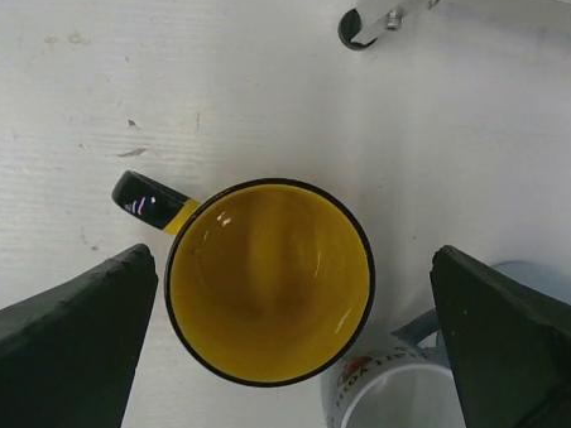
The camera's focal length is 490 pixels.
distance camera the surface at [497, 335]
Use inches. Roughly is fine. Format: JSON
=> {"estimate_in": 4}
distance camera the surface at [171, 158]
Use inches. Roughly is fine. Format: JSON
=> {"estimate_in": 11}
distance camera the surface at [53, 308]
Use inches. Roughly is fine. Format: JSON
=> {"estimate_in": 4}
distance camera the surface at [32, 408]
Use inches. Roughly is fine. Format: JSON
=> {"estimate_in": 3}
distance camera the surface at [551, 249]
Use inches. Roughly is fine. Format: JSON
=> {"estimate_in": 12}
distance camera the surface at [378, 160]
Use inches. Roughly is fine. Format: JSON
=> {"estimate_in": 12}
